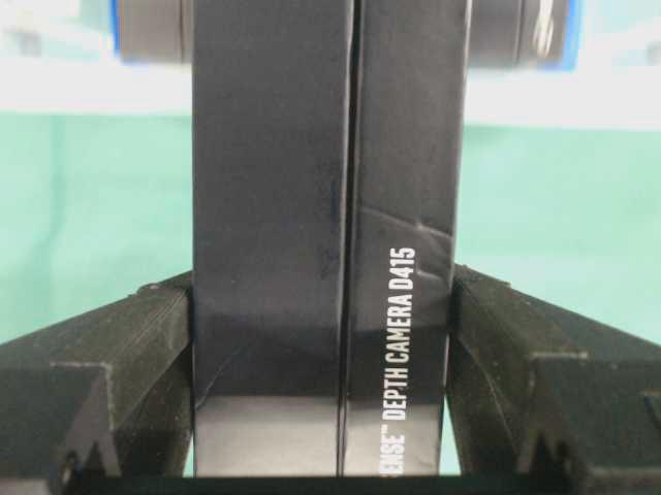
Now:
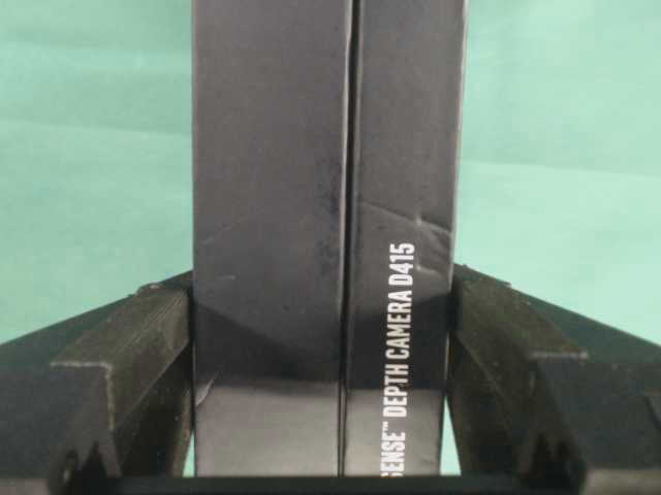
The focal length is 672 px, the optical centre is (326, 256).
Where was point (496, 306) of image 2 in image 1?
on the gripper
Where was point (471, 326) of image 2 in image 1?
on the gripper
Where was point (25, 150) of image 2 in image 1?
[163, 254]
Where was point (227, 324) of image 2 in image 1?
moved
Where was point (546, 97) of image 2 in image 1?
[486, 212]
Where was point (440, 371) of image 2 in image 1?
moved
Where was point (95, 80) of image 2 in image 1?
hidden
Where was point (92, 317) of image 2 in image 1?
on the gripper
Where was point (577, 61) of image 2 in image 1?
[503, 190]
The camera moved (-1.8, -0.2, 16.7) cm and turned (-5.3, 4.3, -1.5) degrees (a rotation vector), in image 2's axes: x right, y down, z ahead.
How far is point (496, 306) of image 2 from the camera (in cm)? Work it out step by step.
Same point in image 1: it moves with the camera, so can't triangulate
Depth by eye ≈ 11.7 cm
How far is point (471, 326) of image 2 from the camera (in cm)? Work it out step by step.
Same point in image 1: it moves with the camera, so can't triangulate
Depth by eye ≈ 12.5 cm
